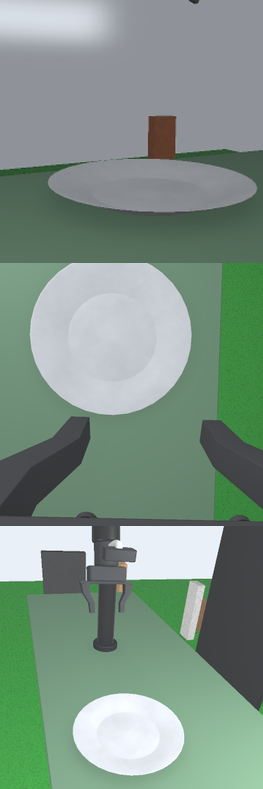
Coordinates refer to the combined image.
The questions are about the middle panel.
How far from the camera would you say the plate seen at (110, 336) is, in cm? around 38.6 centimetres
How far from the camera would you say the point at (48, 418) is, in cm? around 38.7 centimetres
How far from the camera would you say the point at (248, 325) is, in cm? around 135.9 centimetres
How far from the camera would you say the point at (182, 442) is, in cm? around 39.5 centimetres
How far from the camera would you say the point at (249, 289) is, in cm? around 135.8 centimetres
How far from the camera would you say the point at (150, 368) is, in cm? around 38.6 centimetres
